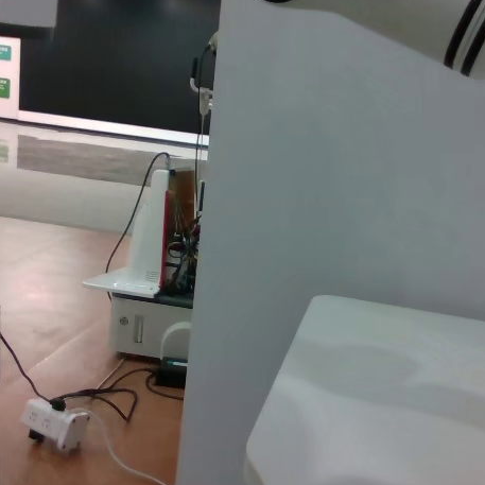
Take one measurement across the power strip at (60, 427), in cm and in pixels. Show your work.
Physical size ~ 15.9 cm
Edge pixels: (22, 415), (84, 435)
Size in pixels = sqrt((84 - 22)**2 + (435 - 415)**2) = 65 px
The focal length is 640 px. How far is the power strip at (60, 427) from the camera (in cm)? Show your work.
Depth = focal length * physical size / size in pixels = 640 * 15.9 / 65 = 156.6 cm
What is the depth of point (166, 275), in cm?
204.1
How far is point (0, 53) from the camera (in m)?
5.068
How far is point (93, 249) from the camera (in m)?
3.230
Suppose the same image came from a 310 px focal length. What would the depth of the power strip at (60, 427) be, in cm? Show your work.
Depth = focal length * physical size / size in pixels = 310 * 15.9 / 65 = 75.8 cm
